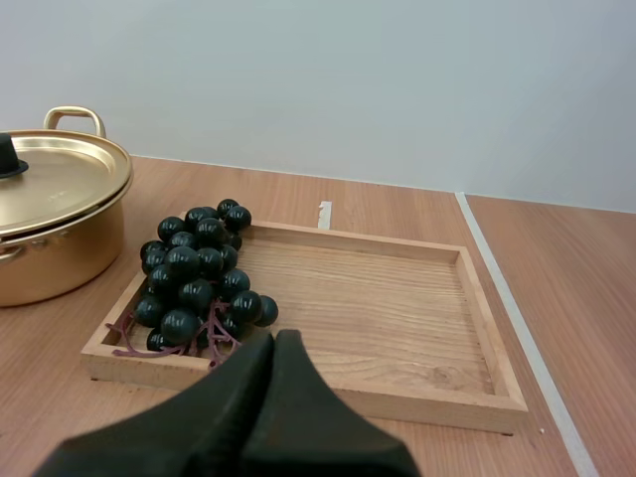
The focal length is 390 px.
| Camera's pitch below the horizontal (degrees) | 35° |
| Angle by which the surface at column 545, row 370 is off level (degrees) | 0° |
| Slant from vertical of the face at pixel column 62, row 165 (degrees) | 79° |
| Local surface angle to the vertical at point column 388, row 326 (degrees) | 90° |
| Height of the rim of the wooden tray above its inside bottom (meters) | 0.016 metres |
